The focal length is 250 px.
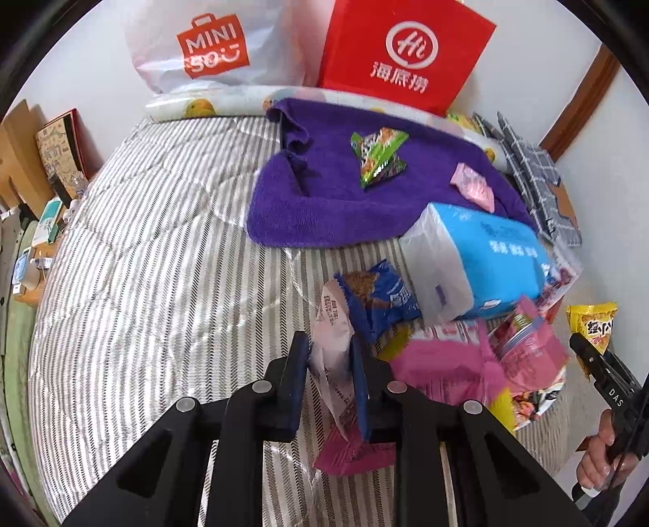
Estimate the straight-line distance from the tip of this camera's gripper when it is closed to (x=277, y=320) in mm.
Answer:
46

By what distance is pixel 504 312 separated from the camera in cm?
17.1

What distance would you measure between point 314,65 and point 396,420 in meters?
0.52

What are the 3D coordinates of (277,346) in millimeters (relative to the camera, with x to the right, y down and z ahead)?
(-33, 44, 152)

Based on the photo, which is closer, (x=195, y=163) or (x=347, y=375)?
(x=347, y=375)

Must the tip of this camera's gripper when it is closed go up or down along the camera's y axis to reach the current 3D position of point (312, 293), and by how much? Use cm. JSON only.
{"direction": "up", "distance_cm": 2.2}

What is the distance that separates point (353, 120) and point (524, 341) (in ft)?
1.06

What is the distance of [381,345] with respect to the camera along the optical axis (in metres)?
0.17

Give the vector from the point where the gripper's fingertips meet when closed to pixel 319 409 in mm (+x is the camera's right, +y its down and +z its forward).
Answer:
(-6, 45, 4)

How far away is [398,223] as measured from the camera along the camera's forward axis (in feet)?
0.64

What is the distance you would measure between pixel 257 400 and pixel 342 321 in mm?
61

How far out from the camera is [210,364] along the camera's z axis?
13.5cm

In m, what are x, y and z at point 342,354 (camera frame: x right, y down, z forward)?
(0.006, 0.035, 0.108)

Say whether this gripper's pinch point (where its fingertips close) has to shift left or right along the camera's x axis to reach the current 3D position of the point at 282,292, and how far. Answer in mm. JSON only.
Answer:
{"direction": "left", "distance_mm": 33}

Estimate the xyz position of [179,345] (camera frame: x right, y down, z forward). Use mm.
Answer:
(-97, 44, 136)

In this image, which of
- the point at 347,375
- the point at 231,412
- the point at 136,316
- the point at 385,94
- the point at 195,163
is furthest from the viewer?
the point at 385,94

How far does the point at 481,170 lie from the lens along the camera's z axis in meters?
0.33

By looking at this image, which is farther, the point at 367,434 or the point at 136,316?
the point at 136,316

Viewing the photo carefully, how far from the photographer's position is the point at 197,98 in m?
0.23

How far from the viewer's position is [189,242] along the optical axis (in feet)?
0.57

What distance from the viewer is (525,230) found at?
0.19 meters

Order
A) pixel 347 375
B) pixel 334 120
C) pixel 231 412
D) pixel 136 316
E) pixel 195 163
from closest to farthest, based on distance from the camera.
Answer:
pixel 231 412 < pixel 347 375 < pixel 136 316 < pixel 195 163 < pixel 334 120

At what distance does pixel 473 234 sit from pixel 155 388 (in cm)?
24.1

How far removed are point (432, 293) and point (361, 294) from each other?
5.5 centimetres

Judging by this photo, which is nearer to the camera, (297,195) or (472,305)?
(472,305)

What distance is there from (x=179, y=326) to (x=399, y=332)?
15.3cm

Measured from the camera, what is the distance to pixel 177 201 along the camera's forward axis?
0.19m
